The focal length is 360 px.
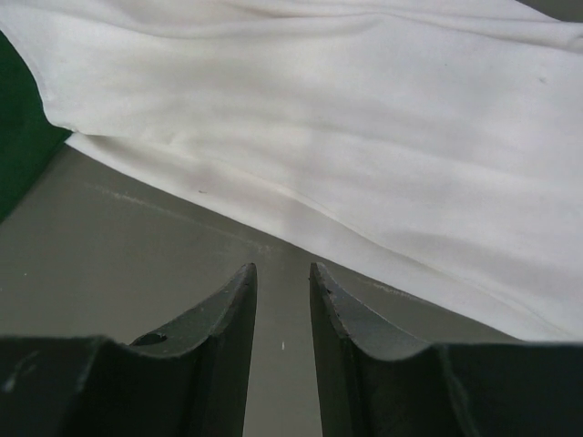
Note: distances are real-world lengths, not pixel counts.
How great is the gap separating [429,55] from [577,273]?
5.68 inches

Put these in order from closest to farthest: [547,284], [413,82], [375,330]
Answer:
1. [375,330]
2. [413,82]
3. [547,284]

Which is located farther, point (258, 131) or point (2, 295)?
point (2, 295)

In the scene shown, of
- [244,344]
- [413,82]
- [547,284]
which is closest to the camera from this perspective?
[244,344]

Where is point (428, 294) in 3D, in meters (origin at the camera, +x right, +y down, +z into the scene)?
(0.082, 0.044, 0.212)

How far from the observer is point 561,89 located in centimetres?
17.2

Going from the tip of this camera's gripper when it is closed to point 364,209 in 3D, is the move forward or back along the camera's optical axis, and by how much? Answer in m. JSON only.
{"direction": "forward", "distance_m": 0.051}

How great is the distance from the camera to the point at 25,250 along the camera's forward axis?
23.8cm

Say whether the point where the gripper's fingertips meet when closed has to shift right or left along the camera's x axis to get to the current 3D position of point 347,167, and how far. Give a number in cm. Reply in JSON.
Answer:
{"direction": "right", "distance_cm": 3.4}

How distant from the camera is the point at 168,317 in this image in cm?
23.7

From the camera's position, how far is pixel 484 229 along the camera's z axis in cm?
19.6

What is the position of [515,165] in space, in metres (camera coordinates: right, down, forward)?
(0.117, -0.029, 0.184)

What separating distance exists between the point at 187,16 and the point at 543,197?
207 mm

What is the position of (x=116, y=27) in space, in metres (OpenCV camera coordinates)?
(-0.088, -0.097, 0.177)

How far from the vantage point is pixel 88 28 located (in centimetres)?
17.9

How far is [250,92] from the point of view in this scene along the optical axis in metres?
0.18

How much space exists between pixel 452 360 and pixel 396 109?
0.553 ft

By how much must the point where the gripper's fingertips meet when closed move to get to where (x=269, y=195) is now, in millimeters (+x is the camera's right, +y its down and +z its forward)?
(-9, -35, 58)

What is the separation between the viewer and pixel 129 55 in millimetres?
183

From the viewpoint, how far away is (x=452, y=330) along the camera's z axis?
22.0cm

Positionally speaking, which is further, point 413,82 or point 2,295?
point 2,295

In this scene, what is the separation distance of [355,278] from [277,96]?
0.12 meters

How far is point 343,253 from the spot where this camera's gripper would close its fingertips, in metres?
0.07

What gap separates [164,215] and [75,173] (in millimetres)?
63

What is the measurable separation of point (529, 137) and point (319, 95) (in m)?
0.11

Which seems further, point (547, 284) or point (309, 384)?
point (309, 384)

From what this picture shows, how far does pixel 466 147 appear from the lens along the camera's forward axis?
0.18m
